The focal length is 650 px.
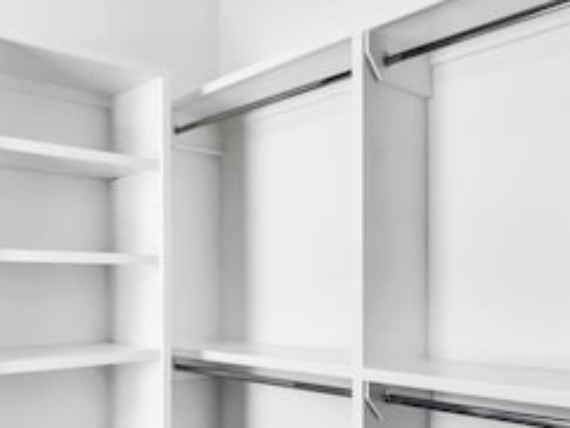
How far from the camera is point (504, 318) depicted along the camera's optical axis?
200cm

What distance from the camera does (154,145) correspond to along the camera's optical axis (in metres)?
2.21

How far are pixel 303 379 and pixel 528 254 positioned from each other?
0.88 metres

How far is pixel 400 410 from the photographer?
198 centimetres

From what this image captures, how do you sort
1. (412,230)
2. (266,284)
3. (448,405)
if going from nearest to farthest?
(448,405) → (412,230) → (266,284)

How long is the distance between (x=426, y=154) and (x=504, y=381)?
0.81m

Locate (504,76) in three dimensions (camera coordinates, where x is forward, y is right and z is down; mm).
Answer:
(2066, 583, -369)

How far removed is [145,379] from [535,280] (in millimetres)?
1209

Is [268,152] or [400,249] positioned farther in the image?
[268,152]

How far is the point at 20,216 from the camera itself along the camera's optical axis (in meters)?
2.11

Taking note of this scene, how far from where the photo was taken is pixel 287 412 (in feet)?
8.25

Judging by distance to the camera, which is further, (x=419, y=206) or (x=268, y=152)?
(x=268, y=152)

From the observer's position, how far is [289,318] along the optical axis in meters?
2.51

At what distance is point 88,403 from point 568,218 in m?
1.61

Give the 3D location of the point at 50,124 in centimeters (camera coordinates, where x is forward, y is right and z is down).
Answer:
(223, -83, -31)

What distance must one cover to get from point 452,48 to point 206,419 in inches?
65.7

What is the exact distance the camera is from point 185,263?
265cm

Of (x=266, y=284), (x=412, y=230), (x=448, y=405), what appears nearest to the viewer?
(x=448, y=405)

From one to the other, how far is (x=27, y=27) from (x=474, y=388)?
71.4 inches

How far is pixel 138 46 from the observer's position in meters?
2.60

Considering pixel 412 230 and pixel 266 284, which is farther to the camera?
pixel 266 284

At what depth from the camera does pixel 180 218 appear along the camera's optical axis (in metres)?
2.65

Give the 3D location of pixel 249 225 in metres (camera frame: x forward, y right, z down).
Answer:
(2.69, -0.16, 0.06)
